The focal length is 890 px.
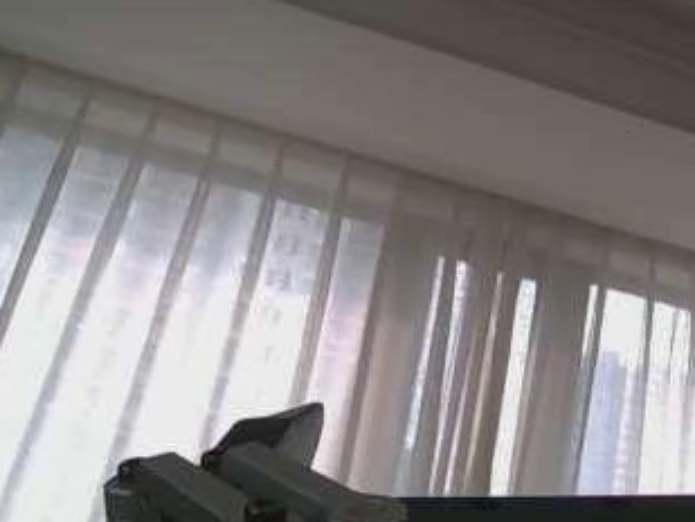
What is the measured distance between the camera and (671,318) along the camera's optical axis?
282.5 centimetres

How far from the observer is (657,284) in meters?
2.851

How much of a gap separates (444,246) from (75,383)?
1089 millimetres

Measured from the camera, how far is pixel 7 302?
8.026ft

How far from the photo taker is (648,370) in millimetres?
2760

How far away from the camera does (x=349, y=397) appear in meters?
2.540

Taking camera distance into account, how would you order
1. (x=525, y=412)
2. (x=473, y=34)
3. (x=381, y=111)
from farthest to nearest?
1. (x=525, y=412)
2. (x=381, y=111)
3. (x=473, y=34)

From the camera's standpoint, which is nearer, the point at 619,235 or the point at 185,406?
the point at 185,406

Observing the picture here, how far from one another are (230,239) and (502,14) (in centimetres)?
106.8

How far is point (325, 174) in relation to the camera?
2.709 m

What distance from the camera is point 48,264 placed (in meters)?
2.495

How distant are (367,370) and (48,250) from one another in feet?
3.004

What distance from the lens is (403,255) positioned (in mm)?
2685

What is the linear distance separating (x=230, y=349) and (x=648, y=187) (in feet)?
4.023

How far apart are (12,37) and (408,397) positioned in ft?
4.636

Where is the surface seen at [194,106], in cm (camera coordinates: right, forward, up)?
(-42.0, 255.6, 43.4)

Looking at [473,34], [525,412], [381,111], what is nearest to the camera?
[473,34]

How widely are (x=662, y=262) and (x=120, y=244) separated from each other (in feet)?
5.589

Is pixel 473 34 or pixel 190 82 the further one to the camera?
pixel 190 82

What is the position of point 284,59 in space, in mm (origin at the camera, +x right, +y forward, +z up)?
(-144, 2107, 473)

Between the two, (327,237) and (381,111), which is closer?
(381,111)

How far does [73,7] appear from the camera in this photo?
2121mm

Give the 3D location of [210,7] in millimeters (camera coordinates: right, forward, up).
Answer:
(-292, 1957, 549)
